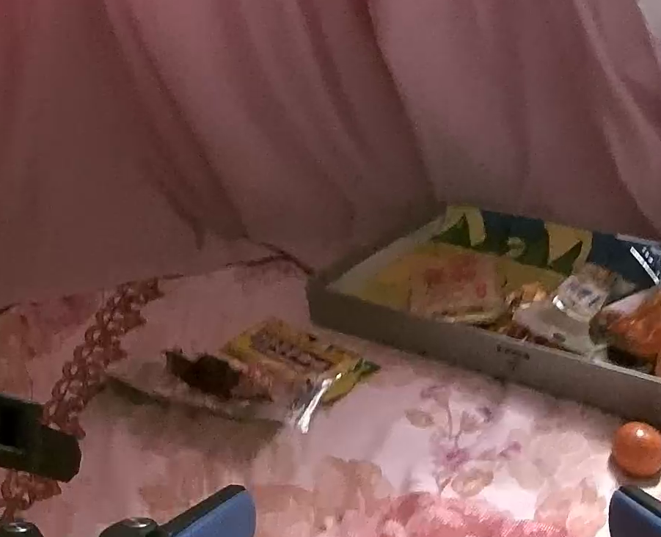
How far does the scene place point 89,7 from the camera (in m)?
0.545

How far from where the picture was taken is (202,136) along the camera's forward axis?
58.2cm

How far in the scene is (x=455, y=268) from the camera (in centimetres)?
47.7

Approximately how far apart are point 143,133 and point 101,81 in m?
0.085

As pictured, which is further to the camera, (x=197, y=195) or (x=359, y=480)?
(x=197, y=195)

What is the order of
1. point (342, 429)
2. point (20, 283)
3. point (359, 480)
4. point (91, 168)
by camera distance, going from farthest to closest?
point (91, 168) → point (20, 283) → point (342, 429) → point (359, 480)

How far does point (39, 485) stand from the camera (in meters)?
0.288

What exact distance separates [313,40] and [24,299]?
1.341 feet

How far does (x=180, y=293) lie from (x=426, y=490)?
12.79 inches

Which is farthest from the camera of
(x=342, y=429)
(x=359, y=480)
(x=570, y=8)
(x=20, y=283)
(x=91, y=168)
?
(x=91, y=168)

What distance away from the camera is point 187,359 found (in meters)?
0.382

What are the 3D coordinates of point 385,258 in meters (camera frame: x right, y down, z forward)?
(0.055, -0.010, 0.551)

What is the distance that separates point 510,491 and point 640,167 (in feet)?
1.292

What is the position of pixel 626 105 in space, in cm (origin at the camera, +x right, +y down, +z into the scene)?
(28.3, -17.5, 47.5)

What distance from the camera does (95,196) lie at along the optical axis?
24.26 inches

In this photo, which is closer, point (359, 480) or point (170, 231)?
point (359, 480)

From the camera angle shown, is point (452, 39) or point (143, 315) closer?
point (143, 315)

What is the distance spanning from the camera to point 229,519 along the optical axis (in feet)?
0.356

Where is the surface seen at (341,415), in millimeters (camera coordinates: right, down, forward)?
(6, 93, 343)

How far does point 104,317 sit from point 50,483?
0.204 meters

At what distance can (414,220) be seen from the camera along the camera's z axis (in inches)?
24.43

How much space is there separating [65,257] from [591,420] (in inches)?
21.23

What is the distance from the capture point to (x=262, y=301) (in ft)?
1.628
